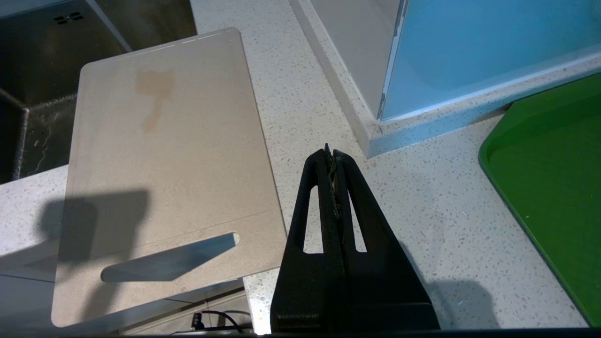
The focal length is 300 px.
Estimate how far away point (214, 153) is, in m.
0.381
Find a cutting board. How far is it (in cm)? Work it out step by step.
Pixel: (159, 164)
Endpoints: (65, 197), (266, 148)
Apparent span = sqrt((266 - 65)^2 + (197 - 148)^2) = 207 px
True span ≈ 25.7 cm
Distance from the camera = focal length * true span / apparent span = 300 * 25.7 / 207 = 37.2 cm
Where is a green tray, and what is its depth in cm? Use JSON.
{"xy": [554, 188], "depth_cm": 31.4}
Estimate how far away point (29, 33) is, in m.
0.616
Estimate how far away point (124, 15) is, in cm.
64.1
